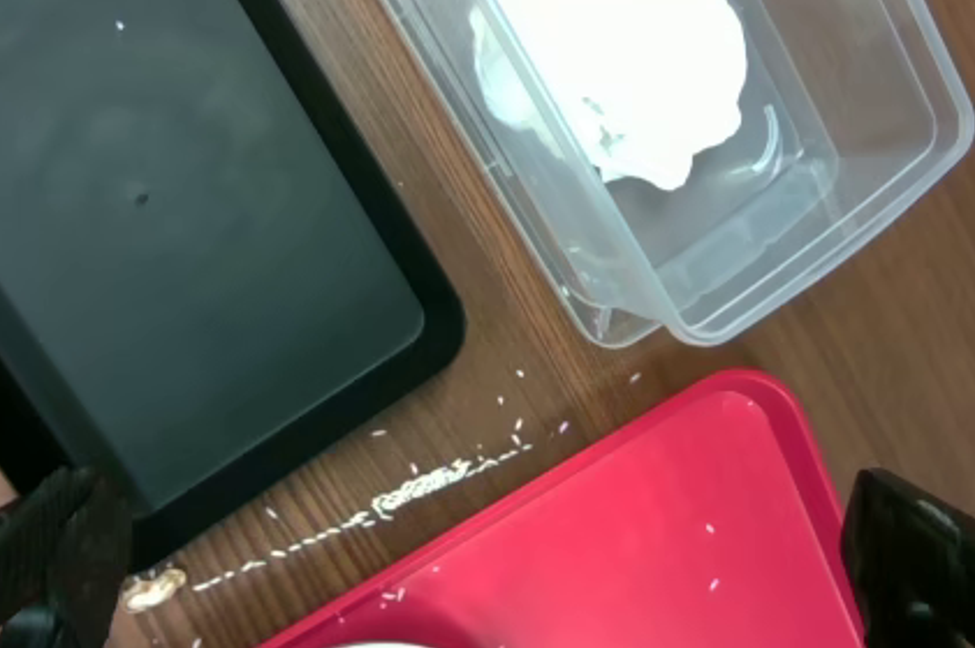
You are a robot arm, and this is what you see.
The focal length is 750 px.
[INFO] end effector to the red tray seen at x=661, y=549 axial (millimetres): 220
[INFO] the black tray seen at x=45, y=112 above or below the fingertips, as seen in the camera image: above
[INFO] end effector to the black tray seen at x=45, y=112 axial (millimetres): 242
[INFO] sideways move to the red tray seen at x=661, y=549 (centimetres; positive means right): 9.6
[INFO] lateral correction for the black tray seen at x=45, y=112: left
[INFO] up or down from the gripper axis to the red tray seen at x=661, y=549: down
